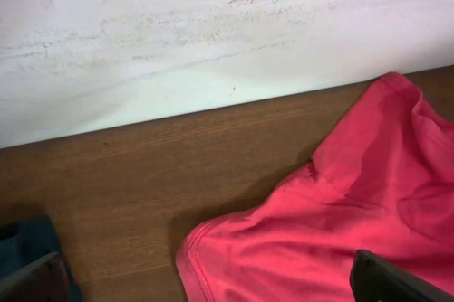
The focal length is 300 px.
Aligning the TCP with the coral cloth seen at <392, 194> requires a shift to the right.
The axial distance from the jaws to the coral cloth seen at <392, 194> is 6.7 inches.
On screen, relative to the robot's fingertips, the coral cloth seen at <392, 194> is higher.
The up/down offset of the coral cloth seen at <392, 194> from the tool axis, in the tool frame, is 3.1 inches down.
